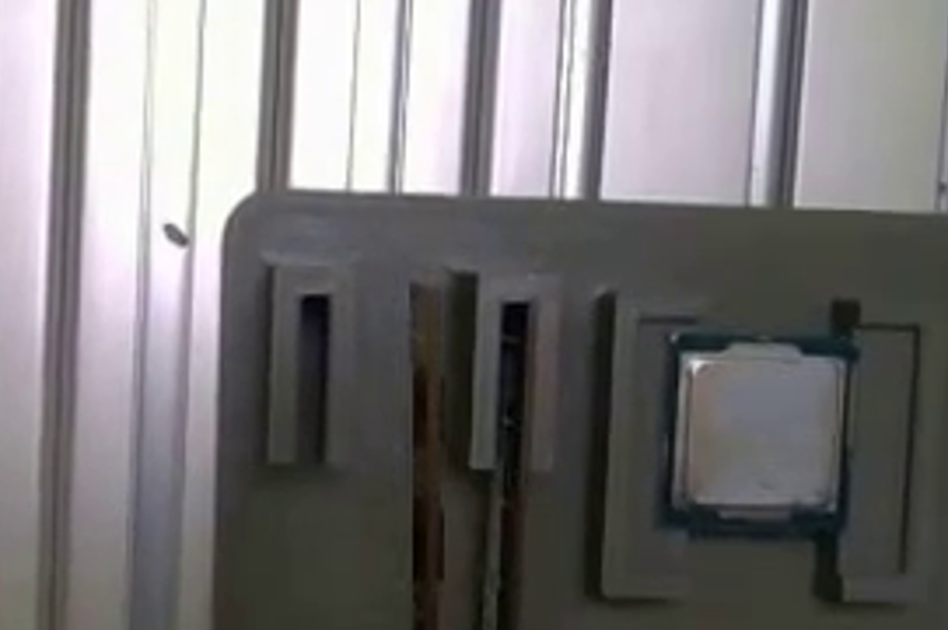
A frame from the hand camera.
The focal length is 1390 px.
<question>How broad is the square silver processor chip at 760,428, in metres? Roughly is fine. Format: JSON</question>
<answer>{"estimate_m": 0.03}</answer>
